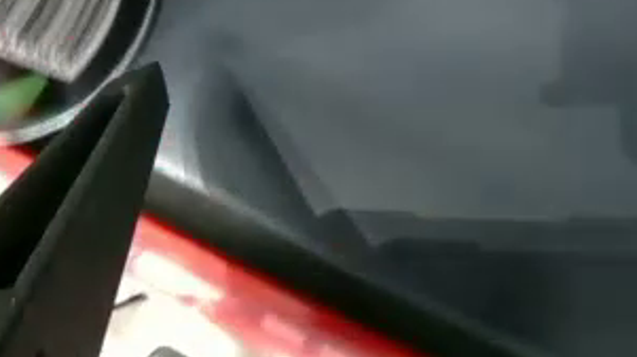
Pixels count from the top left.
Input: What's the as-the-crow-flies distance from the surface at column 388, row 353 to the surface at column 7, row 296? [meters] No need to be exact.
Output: around 0.07 meters
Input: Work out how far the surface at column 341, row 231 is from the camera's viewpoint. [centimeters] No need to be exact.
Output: around 13 centimeters
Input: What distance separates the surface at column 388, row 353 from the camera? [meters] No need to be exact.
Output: around 0.12 meters
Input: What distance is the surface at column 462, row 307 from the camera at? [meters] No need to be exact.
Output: around 0.12 meters
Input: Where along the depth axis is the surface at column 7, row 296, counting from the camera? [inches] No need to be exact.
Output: around 3 inches
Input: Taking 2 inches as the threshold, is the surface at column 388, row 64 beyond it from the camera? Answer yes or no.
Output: yes
